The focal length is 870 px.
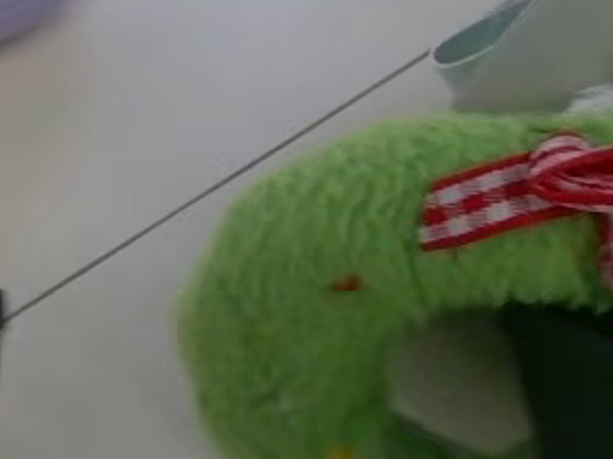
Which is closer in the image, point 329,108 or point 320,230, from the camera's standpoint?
point 320,230

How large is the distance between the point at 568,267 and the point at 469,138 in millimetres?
18

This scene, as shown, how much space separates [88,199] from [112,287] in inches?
1.55

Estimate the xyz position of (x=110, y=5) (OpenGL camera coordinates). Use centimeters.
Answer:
(-8.3, 9.5, -36.1)

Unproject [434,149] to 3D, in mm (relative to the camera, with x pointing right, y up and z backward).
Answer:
(14, 9, -98)

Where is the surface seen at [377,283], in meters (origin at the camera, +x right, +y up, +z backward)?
(0.008, -0.006, -0.096)

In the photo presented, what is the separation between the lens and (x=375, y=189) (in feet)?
0.32

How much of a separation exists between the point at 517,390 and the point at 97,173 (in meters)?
0.21

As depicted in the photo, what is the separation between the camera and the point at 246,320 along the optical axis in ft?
0.33

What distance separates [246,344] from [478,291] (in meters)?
0.03

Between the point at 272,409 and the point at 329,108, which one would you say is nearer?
the point at 272,409

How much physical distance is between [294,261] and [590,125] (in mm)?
34

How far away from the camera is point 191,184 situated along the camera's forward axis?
0.29 meters

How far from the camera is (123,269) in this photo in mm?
266

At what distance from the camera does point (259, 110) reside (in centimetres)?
32.5

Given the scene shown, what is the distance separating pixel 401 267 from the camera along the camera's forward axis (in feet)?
0.31

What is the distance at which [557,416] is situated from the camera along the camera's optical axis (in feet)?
0.30

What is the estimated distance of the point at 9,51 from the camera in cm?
33.6

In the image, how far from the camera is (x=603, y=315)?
0.301 ft
